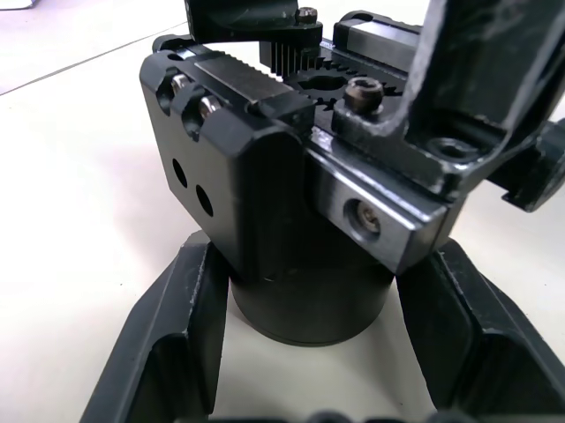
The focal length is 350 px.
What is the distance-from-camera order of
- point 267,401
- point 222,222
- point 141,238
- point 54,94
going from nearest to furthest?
point 222,222 < point 267,401 < point 141,238 < point 54,94

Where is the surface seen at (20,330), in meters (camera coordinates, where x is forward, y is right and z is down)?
(0.089, -0.067, 0.032)

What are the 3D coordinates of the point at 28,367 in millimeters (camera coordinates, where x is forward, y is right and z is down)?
(82, -60, 38)

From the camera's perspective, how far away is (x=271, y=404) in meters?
0.08

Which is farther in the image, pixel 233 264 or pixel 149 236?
pixel 149 236

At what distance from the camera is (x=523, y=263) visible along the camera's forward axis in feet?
0.35

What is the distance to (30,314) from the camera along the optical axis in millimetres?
92

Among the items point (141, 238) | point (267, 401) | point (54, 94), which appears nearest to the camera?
point (267, 401)

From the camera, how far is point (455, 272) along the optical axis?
6.3 centimetres

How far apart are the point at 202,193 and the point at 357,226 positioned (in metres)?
0.03

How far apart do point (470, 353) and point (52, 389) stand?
89 millimetres

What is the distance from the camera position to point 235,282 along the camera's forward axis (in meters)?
0.08

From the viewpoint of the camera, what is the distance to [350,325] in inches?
3.09

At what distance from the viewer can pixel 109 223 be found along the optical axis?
116 mm

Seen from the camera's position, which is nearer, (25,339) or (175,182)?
(175,182)

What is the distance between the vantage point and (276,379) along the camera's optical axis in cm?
8.2

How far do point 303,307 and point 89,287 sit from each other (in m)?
0.07

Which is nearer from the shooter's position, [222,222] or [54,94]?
[222,222]

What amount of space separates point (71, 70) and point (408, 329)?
0.23 meters

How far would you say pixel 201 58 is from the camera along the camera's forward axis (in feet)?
0.21

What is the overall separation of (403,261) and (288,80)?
0.04m

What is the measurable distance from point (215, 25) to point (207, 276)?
4.8 centimetres

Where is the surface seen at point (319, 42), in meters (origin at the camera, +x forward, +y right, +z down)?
(0.076, 0.009, -0.037)
